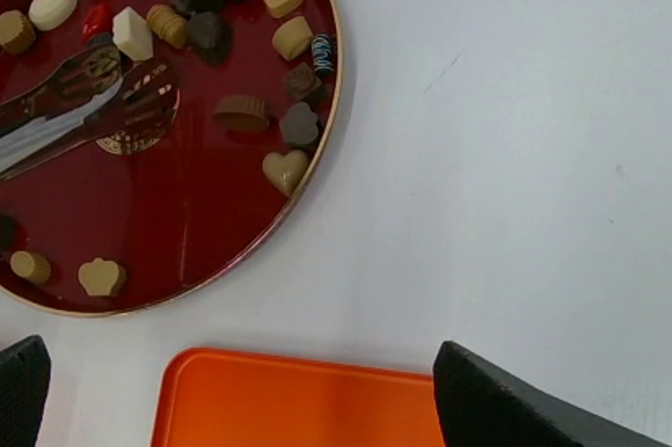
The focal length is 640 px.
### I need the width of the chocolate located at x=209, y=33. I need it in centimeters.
about 3.3 cm

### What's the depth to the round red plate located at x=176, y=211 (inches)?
about 16.1 in

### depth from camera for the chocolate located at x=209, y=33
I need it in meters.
about 0.413 m

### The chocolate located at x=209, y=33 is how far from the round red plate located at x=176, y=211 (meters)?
about 0.118 m

